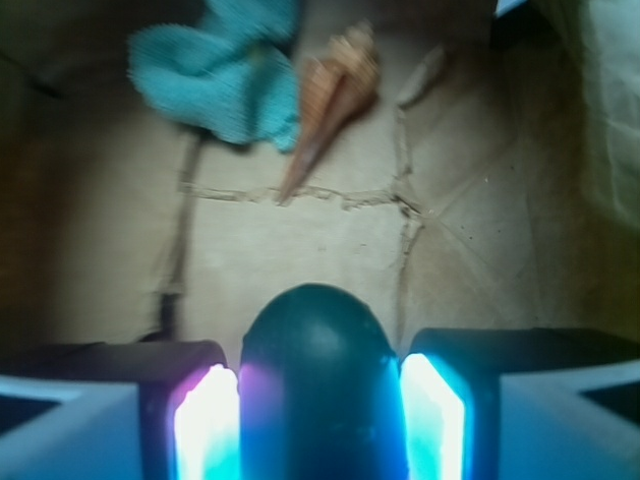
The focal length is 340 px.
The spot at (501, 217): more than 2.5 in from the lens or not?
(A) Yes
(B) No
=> (A) Yes
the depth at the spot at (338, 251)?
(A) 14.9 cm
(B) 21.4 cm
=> (A) 14.9 cm
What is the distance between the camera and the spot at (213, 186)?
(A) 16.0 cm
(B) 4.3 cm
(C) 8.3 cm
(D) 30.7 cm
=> (A) 16.0 cm
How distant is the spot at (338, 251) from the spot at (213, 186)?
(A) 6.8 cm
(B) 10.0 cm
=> (A) 6.8 cm
